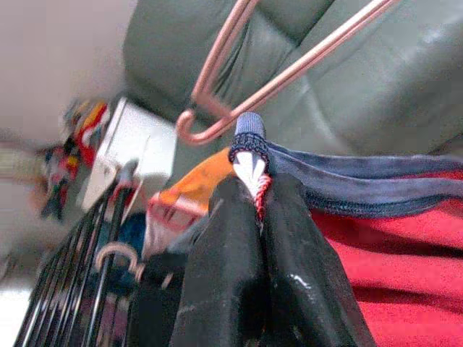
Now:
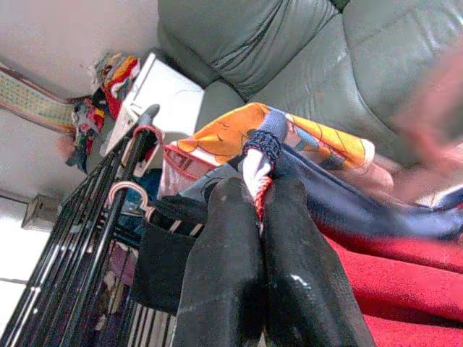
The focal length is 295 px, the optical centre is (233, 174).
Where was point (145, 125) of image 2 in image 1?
[125, 182]
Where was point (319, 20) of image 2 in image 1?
[279, 56]
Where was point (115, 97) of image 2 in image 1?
[87, 145]
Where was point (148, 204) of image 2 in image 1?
[137, 264]
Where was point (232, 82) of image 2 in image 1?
[204, 119]
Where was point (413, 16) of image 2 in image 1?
[364, 52]
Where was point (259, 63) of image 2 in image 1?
[228, 99]
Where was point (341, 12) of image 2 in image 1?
[299, 45]
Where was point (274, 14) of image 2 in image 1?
[237, 54]
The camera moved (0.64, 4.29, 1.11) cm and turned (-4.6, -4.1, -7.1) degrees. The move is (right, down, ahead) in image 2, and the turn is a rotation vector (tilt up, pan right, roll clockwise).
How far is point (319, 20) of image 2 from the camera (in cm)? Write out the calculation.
Same point in image 1: (279, 56)
Lens distortion: small
With the camera's turn undone = (279, 56) rotated by (4.6, 4.1, 7.1) degrees = (320, 34)
Shift in y = 34 - 20 = 14 px
Pixels from centre = 34 - 174 = -140 px
Depth = (focal length · move down - pixels from centre · move ahead) / shift = (295 · 4.29 - (-140) · 1.11) / 14 = (1265.55 - (-155.4)) / 14 = 1420.95 / 14 = 101.5 cm
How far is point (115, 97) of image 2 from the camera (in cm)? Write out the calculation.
Same point in image 1: (87, 145)
Lens distortion: small
With the camera's turn undone = (87, 145) rotated by (4.6, 4.1, 7.1) degrees = (117, 106)
Shift in y = 106 - 97 = 9 px, too small to triangulate
Depth by eye ≈ 157.1 cm
